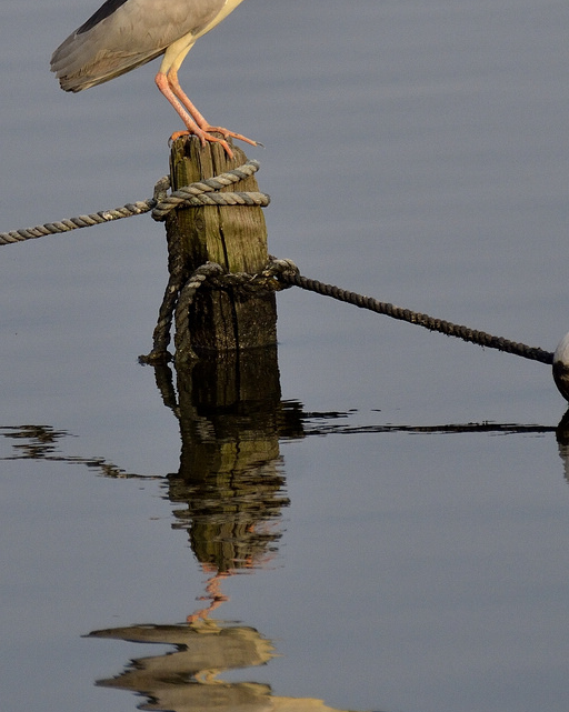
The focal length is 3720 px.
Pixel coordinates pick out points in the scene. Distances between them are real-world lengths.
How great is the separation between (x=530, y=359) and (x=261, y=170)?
623 cm

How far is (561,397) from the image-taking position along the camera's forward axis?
44.8 ft

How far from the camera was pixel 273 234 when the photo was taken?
699 inches

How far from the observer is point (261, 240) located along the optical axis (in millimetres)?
14701

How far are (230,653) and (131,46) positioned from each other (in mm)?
6556

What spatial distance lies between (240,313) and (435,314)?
1.04 metres

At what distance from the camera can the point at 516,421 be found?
13.2 metres

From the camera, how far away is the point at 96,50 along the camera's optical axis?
52.0 feet

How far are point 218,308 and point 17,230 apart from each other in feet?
6.06

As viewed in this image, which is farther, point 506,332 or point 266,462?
point 506,332

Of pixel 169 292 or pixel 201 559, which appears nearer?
pixel 201 559

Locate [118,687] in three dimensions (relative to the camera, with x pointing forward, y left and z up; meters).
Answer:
(9.30, 0.41, -0.83)

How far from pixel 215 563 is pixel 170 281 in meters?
4.39

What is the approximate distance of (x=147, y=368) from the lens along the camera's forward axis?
1512 centimetres

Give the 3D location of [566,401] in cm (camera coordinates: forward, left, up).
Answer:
(1359, -103, -17)

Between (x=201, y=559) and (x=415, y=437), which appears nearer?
(x=201, y=559)

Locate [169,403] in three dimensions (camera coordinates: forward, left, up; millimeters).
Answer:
(14125, 436, -181)

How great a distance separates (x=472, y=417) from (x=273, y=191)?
18.8 feet

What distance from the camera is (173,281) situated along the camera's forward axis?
1495cm

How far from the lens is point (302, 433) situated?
13181 mm

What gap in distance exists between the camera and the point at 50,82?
23504mm
